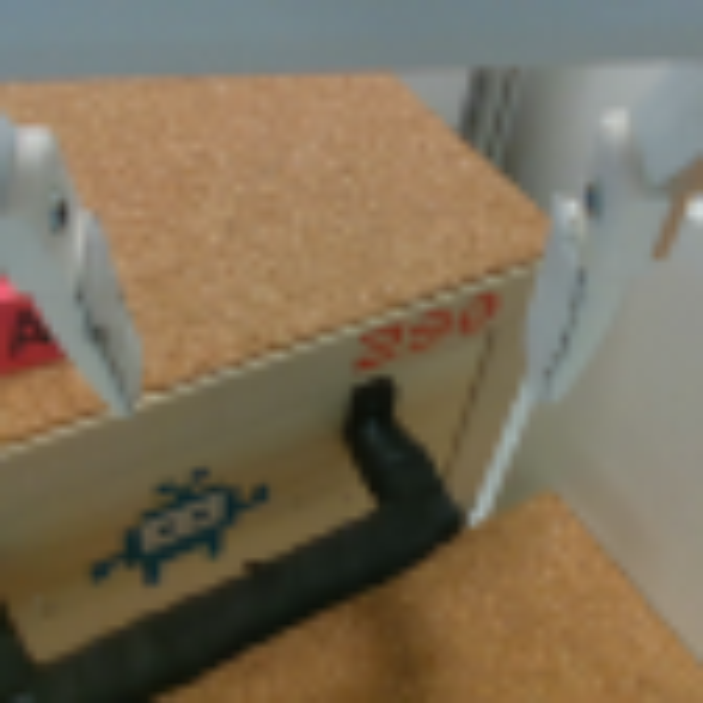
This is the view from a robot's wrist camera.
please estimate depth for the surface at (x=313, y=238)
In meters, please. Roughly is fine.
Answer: about 0.40 meters
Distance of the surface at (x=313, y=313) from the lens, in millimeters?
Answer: about 373 millimeters
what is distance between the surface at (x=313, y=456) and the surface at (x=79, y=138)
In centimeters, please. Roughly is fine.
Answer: about 19 centimeters
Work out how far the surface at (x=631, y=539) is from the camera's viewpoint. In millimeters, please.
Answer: about 556 millimeters
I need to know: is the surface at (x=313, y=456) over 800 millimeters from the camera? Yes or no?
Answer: no
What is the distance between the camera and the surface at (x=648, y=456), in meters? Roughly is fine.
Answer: about 0.52 meters
